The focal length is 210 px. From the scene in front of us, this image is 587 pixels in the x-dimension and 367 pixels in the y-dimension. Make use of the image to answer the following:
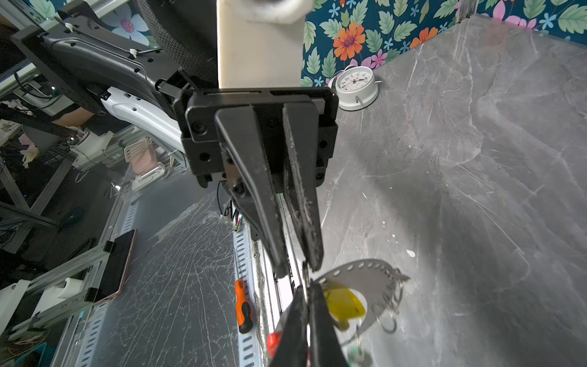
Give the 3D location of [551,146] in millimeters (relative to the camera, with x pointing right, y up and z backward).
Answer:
(411, 49, -347)

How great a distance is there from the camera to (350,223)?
394 mm

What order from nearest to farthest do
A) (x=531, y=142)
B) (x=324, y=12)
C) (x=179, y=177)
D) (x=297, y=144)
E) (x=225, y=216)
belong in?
(x=297, y=144), (x=531, y=142), (x=225, y=216), (x=324, y=12), (x=179, y=177)

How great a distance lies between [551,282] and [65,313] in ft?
3.114

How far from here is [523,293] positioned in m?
0.265

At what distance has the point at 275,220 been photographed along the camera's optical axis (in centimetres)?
8.8

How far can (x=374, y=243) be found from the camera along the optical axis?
0.359 m

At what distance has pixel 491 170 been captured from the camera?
1.179ft

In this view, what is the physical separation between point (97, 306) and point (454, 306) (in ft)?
2.434

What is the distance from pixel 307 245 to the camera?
98mm

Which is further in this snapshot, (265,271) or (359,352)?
(265,271)

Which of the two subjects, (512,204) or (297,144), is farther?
(512,204)

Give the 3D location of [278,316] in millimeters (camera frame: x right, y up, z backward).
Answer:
(-10, -46, -73)

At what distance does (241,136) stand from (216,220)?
1.516ft

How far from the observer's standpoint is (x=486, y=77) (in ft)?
1.549

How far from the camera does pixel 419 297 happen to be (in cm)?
29.9

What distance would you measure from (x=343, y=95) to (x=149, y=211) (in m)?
0.646

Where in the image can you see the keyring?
(365,274)
